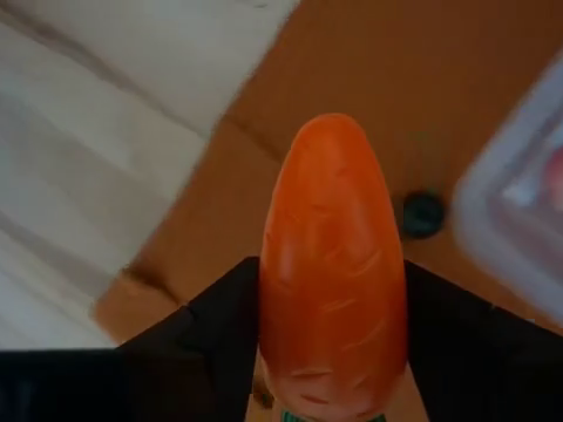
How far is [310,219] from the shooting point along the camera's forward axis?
3.31 inches

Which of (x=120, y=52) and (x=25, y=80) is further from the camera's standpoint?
(x=25, y=80)

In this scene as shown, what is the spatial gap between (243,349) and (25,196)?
0.270m

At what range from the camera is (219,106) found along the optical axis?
225mm

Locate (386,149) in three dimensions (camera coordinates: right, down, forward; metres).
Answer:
(0.055, -0.032, 0.196)

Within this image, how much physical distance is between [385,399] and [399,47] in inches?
6.50

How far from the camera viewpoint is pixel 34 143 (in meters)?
0.271

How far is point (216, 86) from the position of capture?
0.225 metres

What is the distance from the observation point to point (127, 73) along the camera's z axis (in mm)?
242

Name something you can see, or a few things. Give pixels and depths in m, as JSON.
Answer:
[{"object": "orange carrot", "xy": [332, 258], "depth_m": 0.083}]

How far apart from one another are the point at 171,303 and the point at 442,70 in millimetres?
206

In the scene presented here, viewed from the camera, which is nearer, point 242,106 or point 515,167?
point 515,167

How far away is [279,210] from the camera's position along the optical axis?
8.9 cm

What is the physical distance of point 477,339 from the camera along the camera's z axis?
0.206 feet

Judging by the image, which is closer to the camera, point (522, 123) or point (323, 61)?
point (522, 123)

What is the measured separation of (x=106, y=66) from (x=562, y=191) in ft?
0.867

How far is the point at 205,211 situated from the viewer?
0.766 feet

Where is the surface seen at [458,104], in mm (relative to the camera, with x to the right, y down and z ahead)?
(87, -52, 183)
